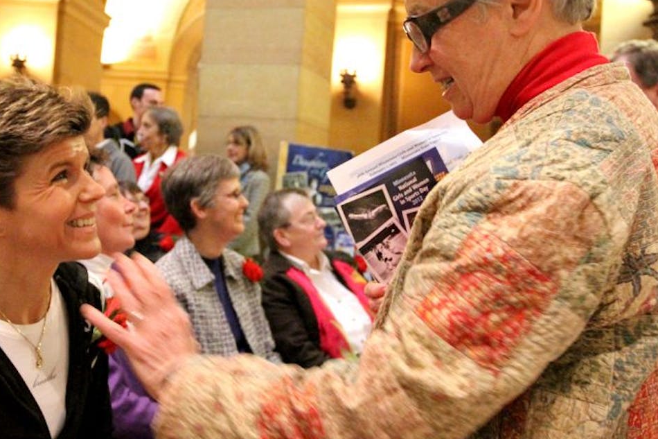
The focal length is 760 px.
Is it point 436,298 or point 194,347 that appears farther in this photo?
point 194,347

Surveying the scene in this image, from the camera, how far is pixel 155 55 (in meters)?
16.5

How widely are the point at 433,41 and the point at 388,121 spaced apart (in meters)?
9.21

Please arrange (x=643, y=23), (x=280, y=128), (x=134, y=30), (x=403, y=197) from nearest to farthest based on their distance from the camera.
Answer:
1. (x=403, y=197)
2. (x=643, y=23)
3. (x=280, y=128)
4. (x=134, y=30)

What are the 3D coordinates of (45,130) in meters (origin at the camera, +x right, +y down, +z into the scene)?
(-0.60, -0.19, 1.57)

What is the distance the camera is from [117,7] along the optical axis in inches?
595

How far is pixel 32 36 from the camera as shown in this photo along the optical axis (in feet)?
35.5

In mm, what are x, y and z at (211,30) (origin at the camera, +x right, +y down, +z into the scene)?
(-954, -1531, 6070)

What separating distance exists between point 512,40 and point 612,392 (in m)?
0.48

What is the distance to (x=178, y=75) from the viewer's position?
55.4 ft

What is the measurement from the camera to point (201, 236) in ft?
10.0

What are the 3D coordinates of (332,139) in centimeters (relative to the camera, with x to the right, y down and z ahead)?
(5, -107, 1008)

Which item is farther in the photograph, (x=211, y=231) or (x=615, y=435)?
(x=211, y=231)

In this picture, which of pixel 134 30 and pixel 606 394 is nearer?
pixel 606 394

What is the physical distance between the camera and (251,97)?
5997mm

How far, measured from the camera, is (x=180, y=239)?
10.2 feet

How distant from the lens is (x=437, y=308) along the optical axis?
846 millimetres

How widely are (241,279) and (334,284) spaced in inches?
28.8

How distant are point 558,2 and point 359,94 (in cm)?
903

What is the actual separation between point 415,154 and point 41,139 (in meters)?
0.78

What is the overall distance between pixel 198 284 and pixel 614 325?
6.86 feet

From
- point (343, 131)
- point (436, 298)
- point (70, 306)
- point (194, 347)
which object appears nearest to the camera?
point (436, 298)

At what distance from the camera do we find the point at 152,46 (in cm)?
1642
